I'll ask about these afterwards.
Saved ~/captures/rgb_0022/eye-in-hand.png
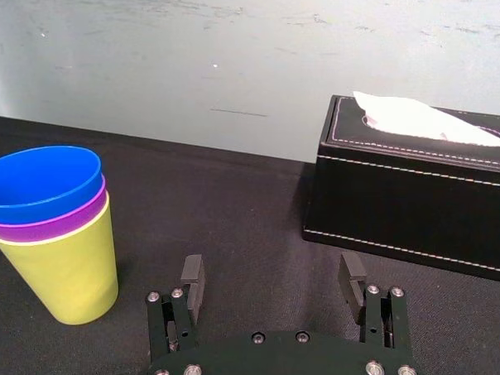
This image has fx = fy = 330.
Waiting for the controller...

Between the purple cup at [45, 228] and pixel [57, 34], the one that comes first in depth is the purple cup at [45, 228].
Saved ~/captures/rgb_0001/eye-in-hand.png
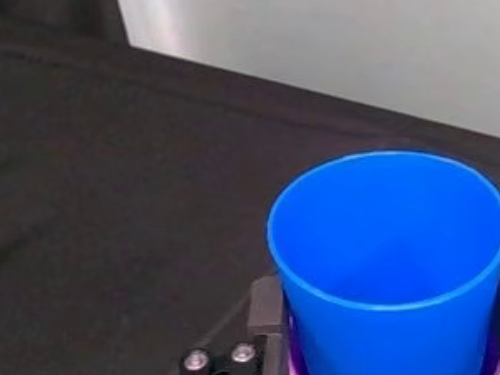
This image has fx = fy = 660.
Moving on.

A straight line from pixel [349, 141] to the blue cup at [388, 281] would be 24.7 cm long.
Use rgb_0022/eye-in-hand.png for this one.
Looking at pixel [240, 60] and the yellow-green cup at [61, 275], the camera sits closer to the yellow-green cup at [61, 275].
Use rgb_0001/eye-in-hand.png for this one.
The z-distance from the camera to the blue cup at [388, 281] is 21.1 cm.
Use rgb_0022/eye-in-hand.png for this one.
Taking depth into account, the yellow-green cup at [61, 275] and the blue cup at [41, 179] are 6.2 cm apart.
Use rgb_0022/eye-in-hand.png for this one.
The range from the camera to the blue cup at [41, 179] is 20.0 cm.
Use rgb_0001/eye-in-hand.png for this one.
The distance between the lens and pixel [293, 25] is 85.4 cm.
